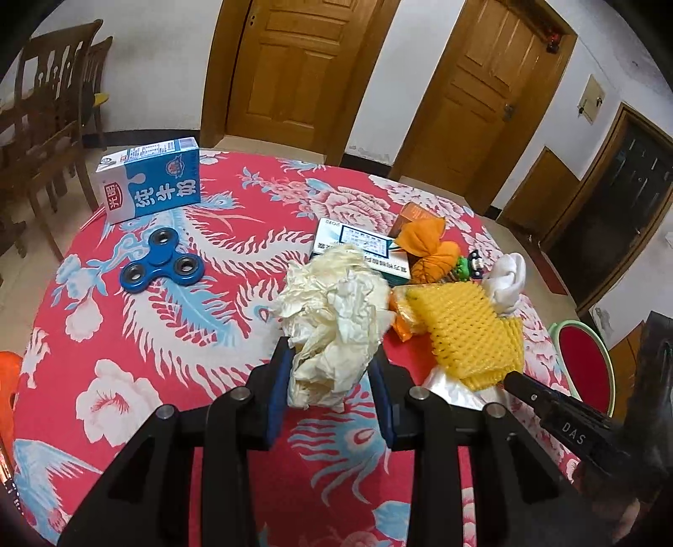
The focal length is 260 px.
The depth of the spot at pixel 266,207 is 0.262 meters.
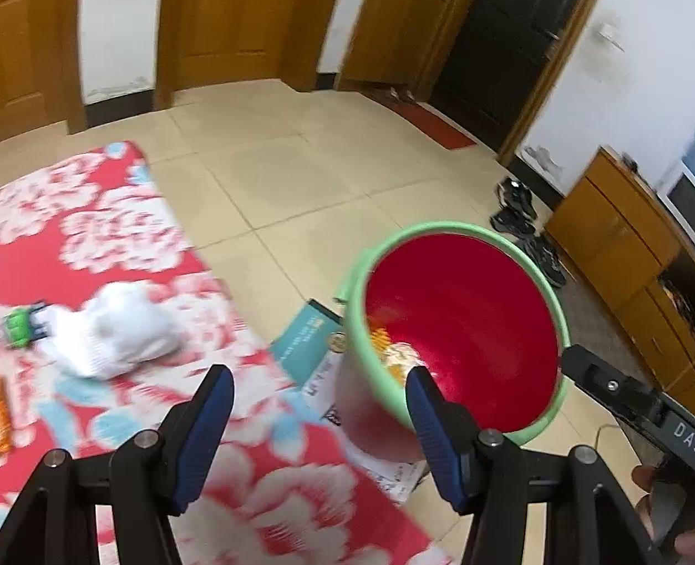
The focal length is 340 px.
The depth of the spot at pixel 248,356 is 0.195 meters.
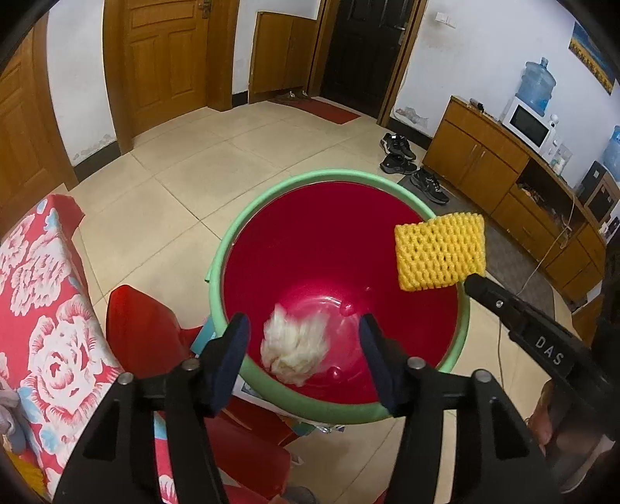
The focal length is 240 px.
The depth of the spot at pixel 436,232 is 0.167 meters.
